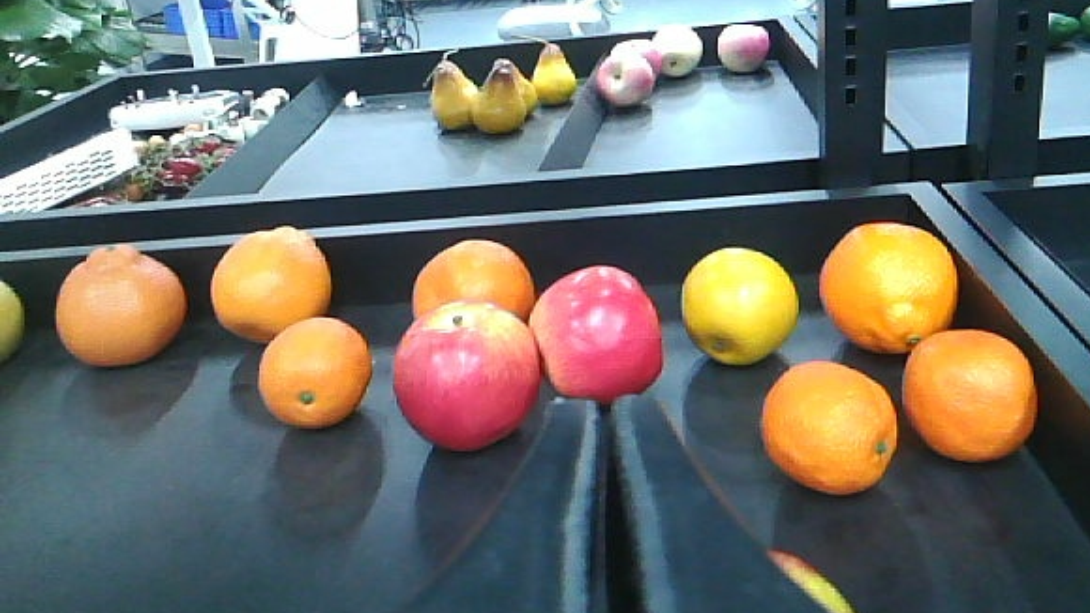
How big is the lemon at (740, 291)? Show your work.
True span: about 8.2 cm
Opposite edges: (740, 249), (740, 363)
Span in pixels = 363 - 249 = 114 px
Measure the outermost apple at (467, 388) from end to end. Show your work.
True span: about 9.7 cm
Opposite edges: (467, 301), (467, 450)
Span in pixels = 450 - 301 = 149 px
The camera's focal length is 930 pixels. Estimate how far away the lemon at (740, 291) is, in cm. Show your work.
Distance from the camera = focal length * true span / span in pixels = 930 * 8.2 / 114 = 66.9 cm
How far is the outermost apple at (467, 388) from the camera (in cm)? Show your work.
Distance from the camera = focal length * true span / span in pixels = 930 * 9.7 / 149 = 60.5 cm
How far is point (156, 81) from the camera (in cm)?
158.3
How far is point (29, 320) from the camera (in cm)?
86.0
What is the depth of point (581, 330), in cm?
60.9
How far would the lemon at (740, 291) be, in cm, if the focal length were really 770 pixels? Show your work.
Distance from the camera = focal length * true span / span in pixels = 770 * 8.2 / 114 = 55.4 cm
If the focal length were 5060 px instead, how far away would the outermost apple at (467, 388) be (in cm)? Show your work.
Distance from the camera = focal length * true span / span in pixels = 5060 * 9.7 / 149 = 329.4 cm
